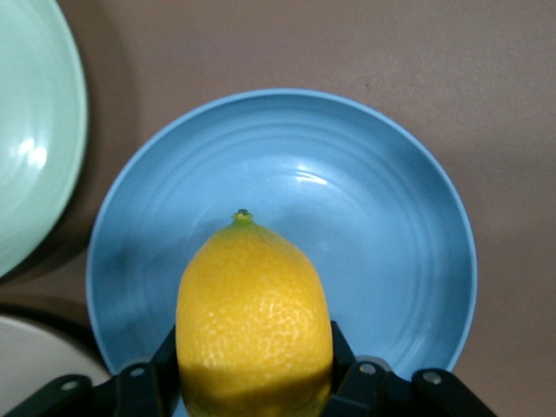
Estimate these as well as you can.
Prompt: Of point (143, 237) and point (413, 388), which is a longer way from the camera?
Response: Point (143, 237).

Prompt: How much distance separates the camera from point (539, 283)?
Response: 7.6 inches.

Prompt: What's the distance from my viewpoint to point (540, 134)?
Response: 7.2 inches.

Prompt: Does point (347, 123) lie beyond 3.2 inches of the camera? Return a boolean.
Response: True

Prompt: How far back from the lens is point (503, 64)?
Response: 7.0 inches.

